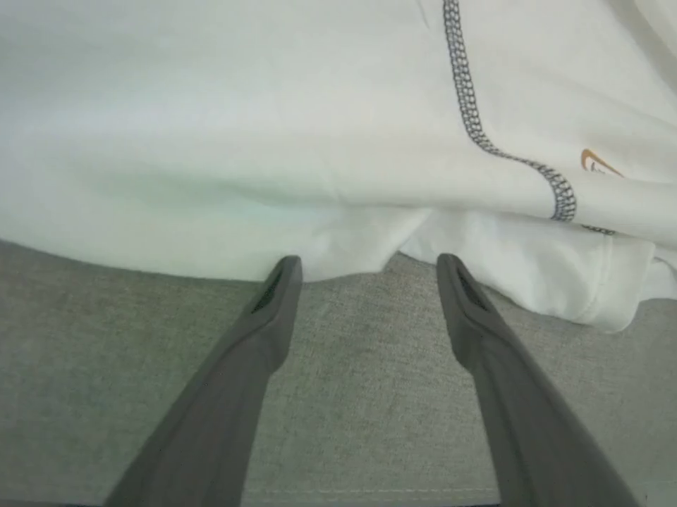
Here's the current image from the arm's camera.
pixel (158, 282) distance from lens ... 10.3 centimeters
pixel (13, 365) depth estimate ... 9.6 centimeters
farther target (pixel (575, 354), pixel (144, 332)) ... Pixel (575, 354)
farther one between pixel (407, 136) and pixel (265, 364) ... Pixel (407, 136)
